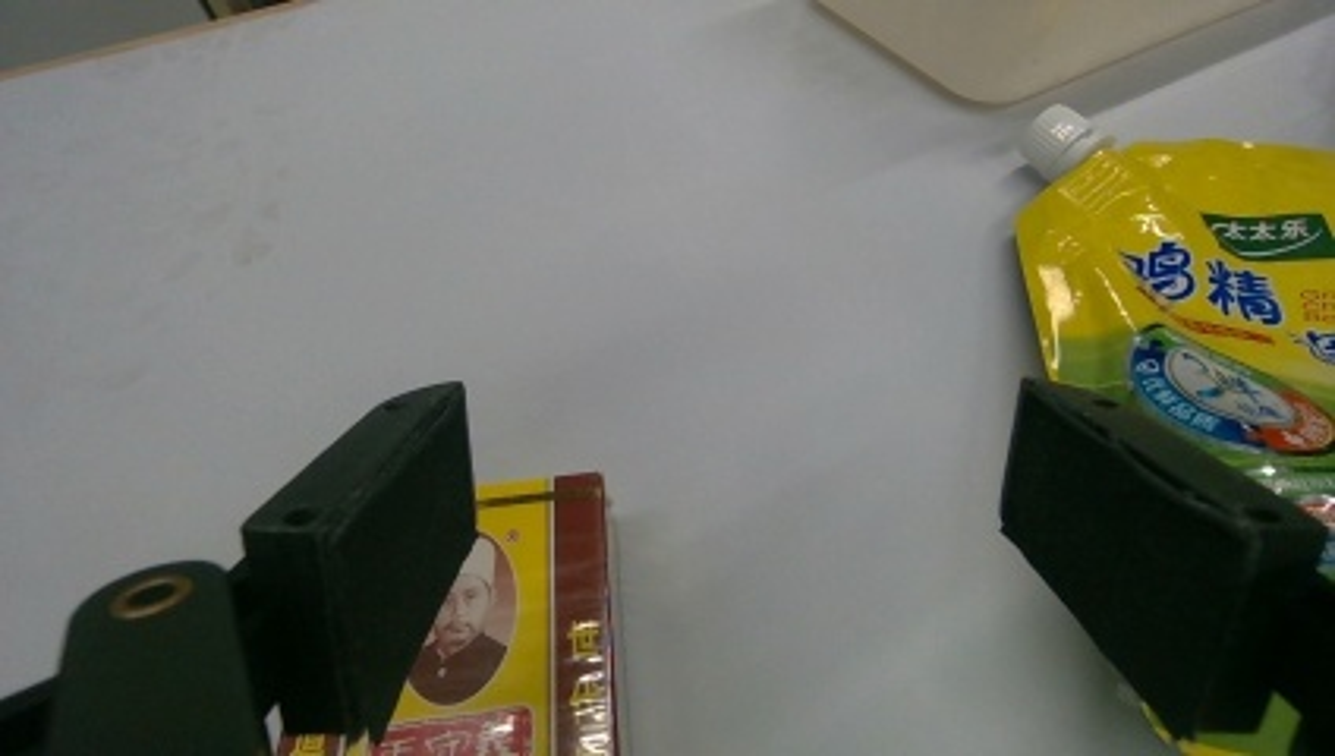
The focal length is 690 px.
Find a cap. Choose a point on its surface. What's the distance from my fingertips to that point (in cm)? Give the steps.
Where the fingertips would meet: pixel (726, 423), depth: about 11.4 cm
Cap: pixel (1059, 140), depth: about 21.9 cm
Forward = object depth - fingertip depth = 21.9 - 11.4 = 10.5 cm
Right of the fingertips: about 11.6 cm
Down from the fingertips: about -8.4 cm
Total distance = sqrt(forward^2 + right^2 + down^2) = sqrt(10.5^2 + 11.6^2 + (-8.4)^2) = 17.8 cm
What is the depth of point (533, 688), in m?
0.121
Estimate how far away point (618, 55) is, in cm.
29.9
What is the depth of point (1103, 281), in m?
0.183
